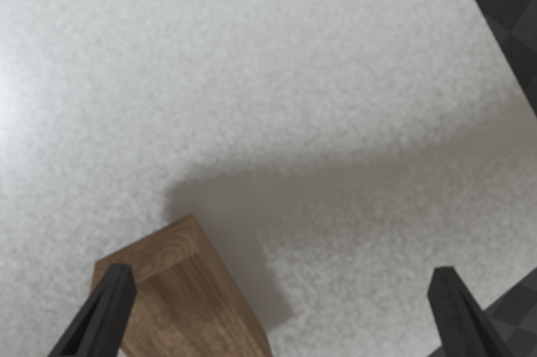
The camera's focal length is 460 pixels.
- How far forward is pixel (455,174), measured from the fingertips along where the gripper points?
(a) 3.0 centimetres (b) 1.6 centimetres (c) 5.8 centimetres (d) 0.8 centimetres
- c
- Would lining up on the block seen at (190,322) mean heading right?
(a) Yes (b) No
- b
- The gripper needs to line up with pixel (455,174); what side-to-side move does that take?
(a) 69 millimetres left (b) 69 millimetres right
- b
